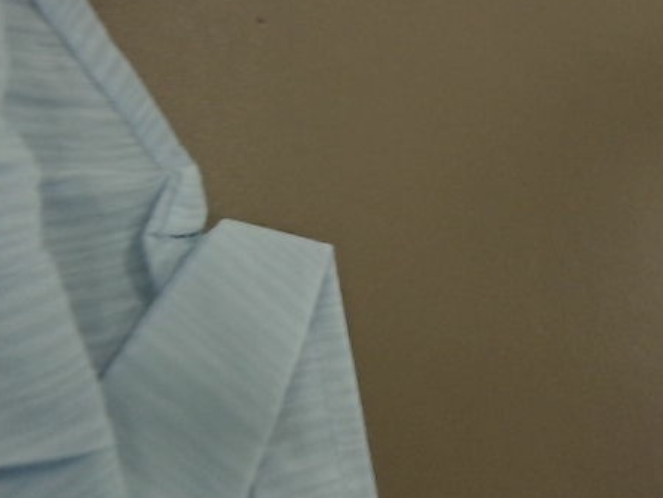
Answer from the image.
Is point (304, 115) more distant from the camera than 0.2 meters? True or false? Answer: True.
Is point (253, 15) more distant from the camera than 0.1 meters? True or false? Answer: True.
Is point (647, 127) more distant from the camera than 0.2 meters? True or false? Answer: True.
Is point (344, 307) more distant from the camera than 0.4 meters? True or false? Answer: False.
Is point (30, 157) more distant from the camera than 0.08 meters? True or false? Answer: True.
